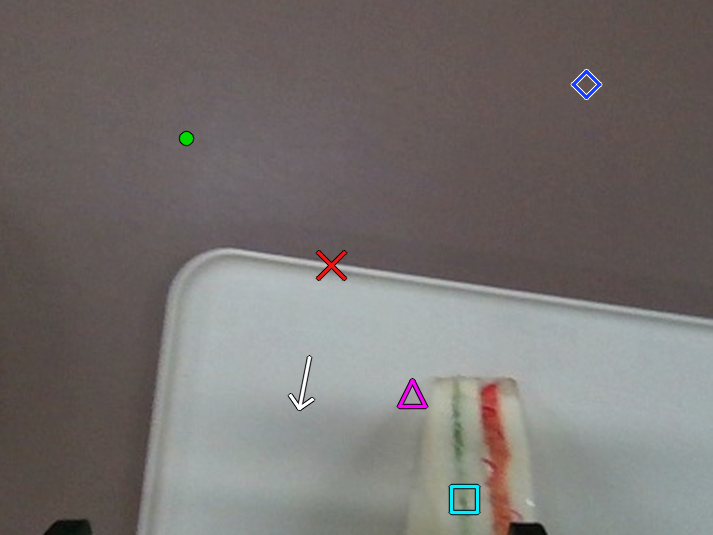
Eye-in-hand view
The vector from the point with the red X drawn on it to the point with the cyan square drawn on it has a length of 15.5 centimetres.
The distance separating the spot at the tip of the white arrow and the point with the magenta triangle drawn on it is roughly 6.5 centimetres.
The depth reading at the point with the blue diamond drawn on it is 40.7 centimetres.
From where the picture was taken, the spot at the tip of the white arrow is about 40.1 centimetres away.
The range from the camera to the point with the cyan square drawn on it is 39.7 centimetres.
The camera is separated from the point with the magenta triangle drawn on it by 40.2 centimetres.
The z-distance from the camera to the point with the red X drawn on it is 40.1 centimetres.
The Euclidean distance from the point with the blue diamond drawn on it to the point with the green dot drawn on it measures 23.1 centimetres.
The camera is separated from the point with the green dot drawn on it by 40.6 centimetres.
